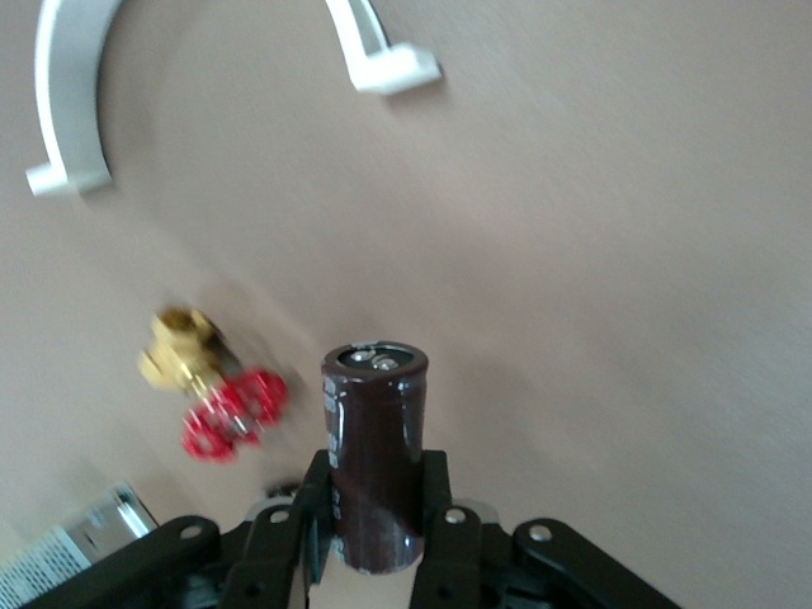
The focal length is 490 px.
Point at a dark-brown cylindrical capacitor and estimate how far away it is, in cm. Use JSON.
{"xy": [373, 379], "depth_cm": 12.7}
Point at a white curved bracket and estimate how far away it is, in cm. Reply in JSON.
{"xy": [71, 31], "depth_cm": 21.3}
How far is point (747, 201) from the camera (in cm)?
17.1
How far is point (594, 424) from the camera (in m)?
0.207
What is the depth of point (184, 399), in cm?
27.2
